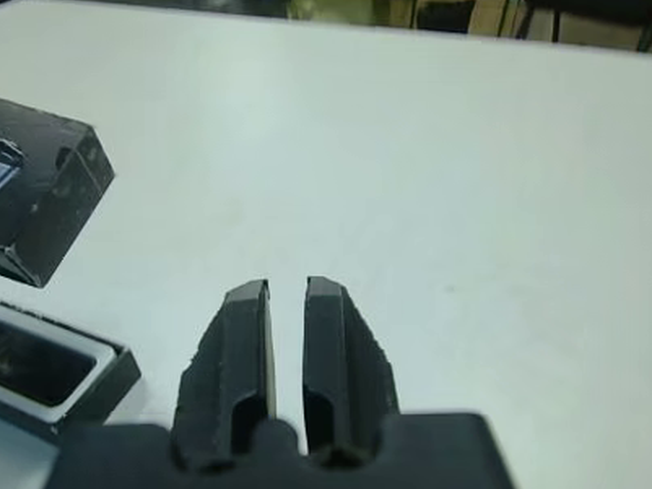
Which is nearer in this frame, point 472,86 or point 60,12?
point 472,86

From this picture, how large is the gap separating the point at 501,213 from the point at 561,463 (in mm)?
177

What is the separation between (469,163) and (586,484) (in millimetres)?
250

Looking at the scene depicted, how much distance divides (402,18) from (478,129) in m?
2.49

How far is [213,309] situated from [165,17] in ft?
1.98

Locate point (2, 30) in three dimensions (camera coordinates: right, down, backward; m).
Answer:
(-0.467, -0.310, -0.706)

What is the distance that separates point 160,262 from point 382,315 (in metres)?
0.14

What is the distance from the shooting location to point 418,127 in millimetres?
432

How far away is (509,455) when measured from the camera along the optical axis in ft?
0.64

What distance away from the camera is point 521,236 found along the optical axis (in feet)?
1.02

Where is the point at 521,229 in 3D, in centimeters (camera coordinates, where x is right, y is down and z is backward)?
(12.2, -0.8, -31.7)

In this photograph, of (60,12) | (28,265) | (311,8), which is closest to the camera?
(28,265)

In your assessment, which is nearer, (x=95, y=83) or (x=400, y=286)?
(x=400, y=286)

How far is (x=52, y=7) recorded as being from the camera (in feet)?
2.59

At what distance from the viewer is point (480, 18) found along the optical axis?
2561 millimetres

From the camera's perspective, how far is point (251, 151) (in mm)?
408

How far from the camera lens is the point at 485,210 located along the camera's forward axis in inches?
13.17

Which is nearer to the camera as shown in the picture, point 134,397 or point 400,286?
point 134,397

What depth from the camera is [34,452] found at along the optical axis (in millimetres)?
194

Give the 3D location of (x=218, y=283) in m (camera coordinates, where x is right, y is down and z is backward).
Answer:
(-0.064, 0.023, -0.282)

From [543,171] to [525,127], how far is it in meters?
0.07

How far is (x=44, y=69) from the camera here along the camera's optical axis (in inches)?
22.64

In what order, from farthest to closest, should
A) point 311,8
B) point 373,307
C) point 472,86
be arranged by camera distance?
point 311,8 → point 472,86 → point 373,307
